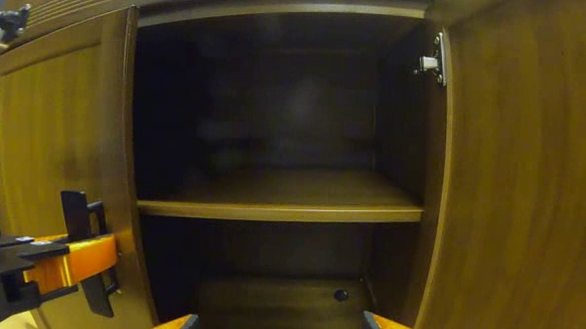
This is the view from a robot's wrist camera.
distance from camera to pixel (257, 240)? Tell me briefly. The estimated depth of pixel (257, 240) from the camera is 27.3 inches.
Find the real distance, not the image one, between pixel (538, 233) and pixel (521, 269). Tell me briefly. The distance from pixel (538, 233) to pixel (521, 269) is 1.1 inches.
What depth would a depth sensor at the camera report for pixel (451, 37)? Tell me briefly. Pixel (451, 37) is at a depth of 9.4 inches.
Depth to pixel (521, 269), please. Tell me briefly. Pixel (521, 269) has a depth from the camera of 5.8 inches.
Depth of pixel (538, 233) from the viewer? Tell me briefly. Along the camera's viewing axis, pixel (538, 233) is 5.3 inches out.
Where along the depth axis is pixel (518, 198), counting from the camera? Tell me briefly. Measured from the camera, pixel (518, 198) is 6.3 inches away.
